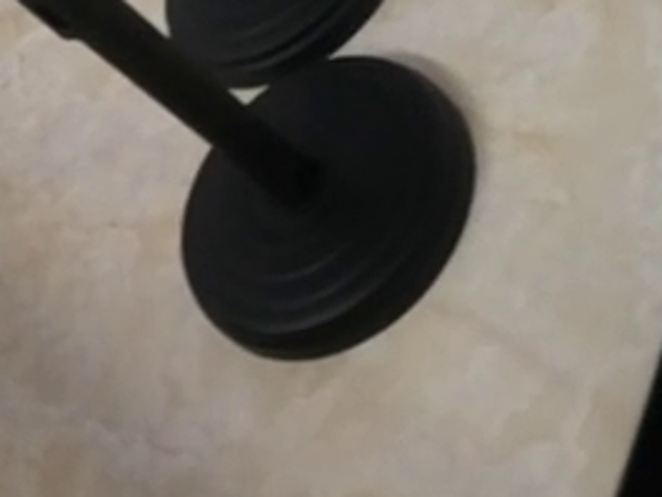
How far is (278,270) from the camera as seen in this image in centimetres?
42.2

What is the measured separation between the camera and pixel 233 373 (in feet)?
1.429

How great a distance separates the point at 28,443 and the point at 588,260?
0.743ft

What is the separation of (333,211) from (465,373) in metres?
0.073

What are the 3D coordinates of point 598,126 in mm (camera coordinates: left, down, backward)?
(-84, -38, -398)

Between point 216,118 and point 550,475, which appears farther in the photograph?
point 216,118

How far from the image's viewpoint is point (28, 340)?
1.653 feet

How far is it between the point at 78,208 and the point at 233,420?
142 mm

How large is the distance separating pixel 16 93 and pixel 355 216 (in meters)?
0.244

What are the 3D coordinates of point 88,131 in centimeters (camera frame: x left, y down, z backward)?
(10.5, -5.1, -54.3)

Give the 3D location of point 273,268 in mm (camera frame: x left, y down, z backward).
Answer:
(19, 7, -423)

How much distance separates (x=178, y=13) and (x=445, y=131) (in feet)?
0.504

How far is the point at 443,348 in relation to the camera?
394mm

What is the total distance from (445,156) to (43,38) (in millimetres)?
265

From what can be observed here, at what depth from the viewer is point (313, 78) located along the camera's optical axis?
452mm

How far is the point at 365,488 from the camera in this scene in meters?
0.386

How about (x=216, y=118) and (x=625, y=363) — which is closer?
(x=625, y=363)

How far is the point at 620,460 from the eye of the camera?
1.131ft

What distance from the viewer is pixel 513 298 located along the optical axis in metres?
0.387

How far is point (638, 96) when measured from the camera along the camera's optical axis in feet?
1.292
